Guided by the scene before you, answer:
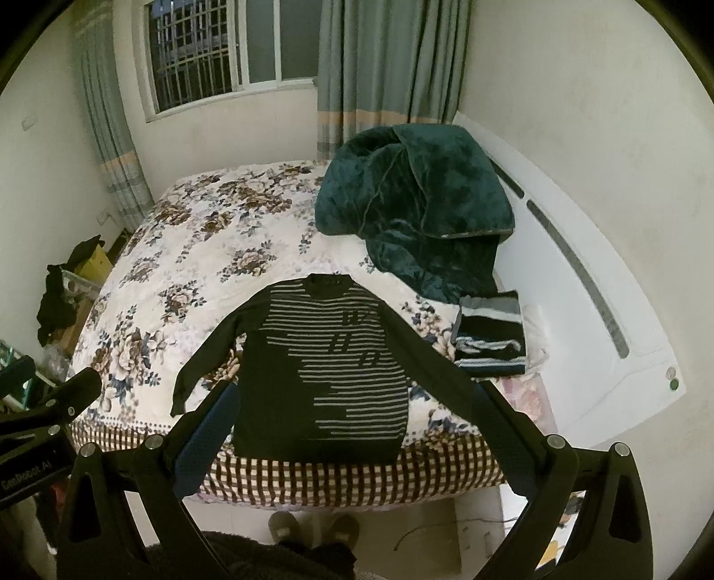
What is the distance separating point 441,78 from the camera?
1.145 m

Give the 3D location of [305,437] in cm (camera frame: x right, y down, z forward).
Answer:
(-10.7, 31.9, 63.2)

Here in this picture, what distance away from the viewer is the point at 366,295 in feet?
2.963

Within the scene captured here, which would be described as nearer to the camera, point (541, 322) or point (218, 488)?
point (218, 488)

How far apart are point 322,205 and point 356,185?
0.534 feet

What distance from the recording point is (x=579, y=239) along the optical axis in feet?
1.977

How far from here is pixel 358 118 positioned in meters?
1.440

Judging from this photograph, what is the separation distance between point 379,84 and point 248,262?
4.267ft

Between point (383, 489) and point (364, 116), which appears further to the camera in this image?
point (364, 116)

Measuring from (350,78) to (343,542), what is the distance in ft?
7.357

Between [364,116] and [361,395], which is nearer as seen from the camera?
[361,395]

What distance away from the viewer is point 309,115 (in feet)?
4.766

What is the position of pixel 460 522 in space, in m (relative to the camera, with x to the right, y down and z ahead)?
(0.452, 0.871, 0.804)

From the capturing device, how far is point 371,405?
27.22 inches

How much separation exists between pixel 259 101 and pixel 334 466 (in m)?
1.953

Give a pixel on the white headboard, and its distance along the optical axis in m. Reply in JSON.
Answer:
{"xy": [580, 277], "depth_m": 0.607}

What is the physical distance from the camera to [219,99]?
4.220 feet

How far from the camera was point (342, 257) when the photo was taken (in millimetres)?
1038
